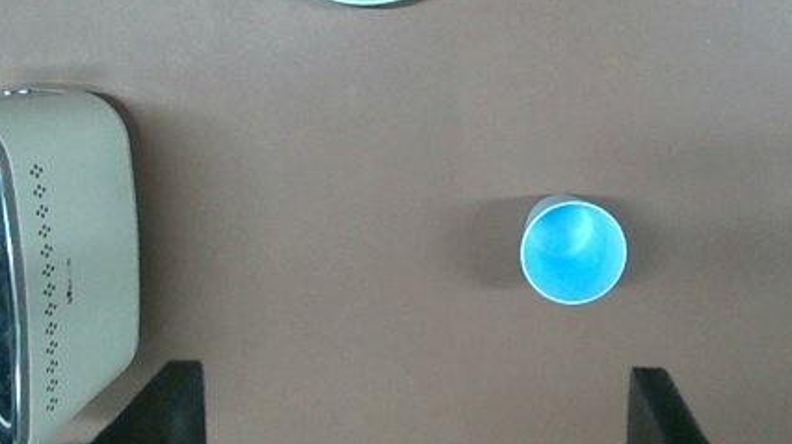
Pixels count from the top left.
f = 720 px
Is the horizontal gap from the blue cup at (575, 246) to the left edge bigger than half the image width?
yes
Which border of the frame, right or left, lies furthest from the blue cup?
left
